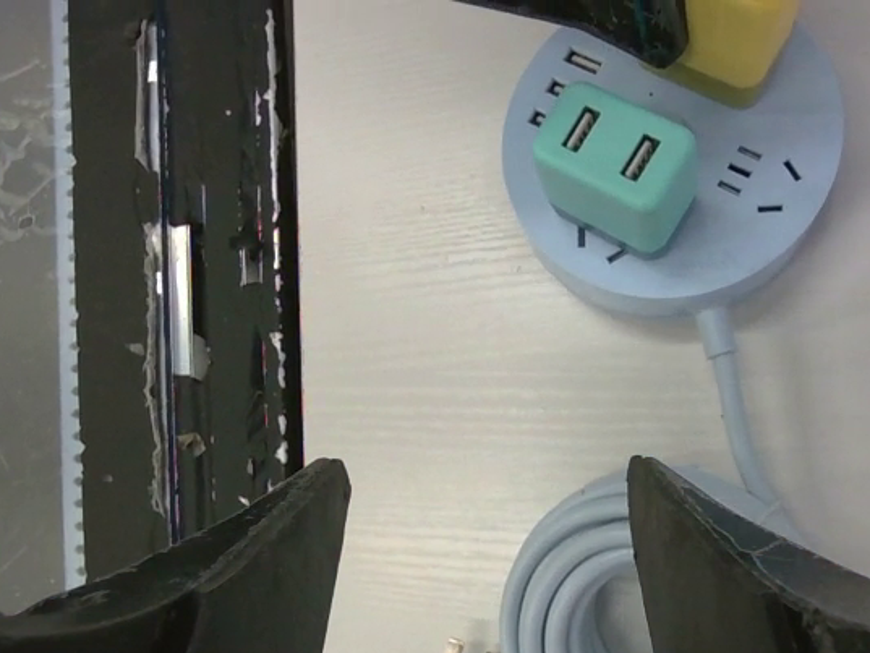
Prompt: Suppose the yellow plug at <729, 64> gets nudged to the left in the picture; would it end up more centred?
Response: Yes.

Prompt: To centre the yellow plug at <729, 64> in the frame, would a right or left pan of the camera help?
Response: Right.

